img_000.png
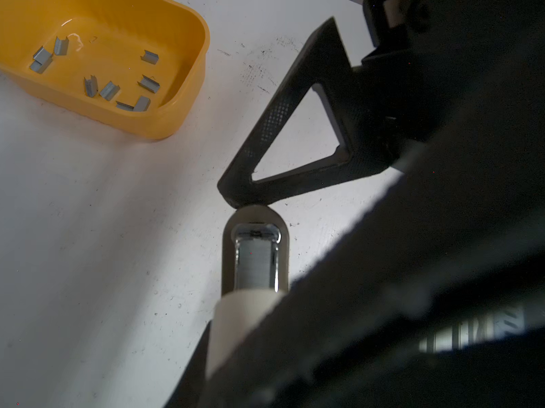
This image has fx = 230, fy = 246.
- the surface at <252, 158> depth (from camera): 99 mm.
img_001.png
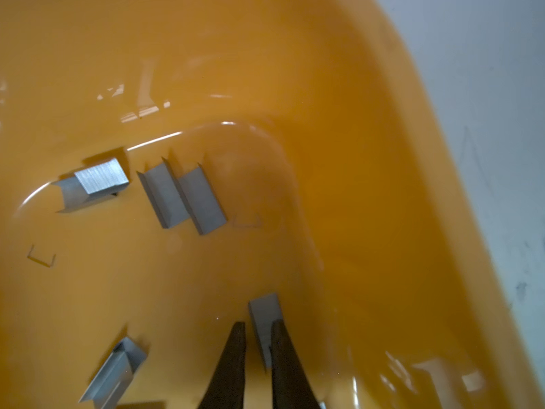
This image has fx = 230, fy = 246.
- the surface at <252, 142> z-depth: 99 mm.
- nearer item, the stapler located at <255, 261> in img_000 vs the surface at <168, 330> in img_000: The stapler located at <255, 261> in img_000.
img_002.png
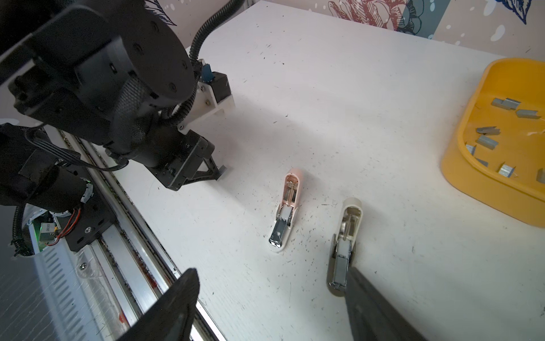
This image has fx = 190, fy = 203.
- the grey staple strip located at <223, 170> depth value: 350 mm.
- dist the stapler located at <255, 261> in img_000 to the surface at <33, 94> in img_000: 375 mm.
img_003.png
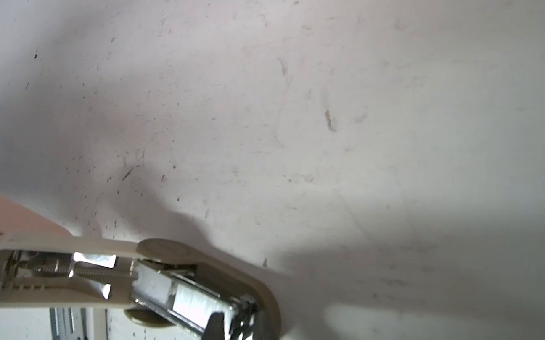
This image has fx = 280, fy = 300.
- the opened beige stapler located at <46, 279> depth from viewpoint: 98 mm.
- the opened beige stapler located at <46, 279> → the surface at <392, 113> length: 137 mm.
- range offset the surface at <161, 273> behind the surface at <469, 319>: 25 mm.
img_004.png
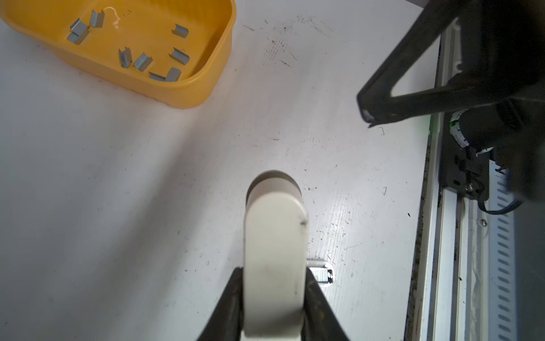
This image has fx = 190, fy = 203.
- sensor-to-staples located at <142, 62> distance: 278 mm.
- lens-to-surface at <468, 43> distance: 92 mm.
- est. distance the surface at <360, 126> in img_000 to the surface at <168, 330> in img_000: 250 mm.
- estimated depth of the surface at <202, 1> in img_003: 146 mm.
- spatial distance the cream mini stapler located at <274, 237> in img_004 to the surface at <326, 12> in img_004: 421 mm.
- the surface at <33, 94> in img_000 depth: 261 mm.
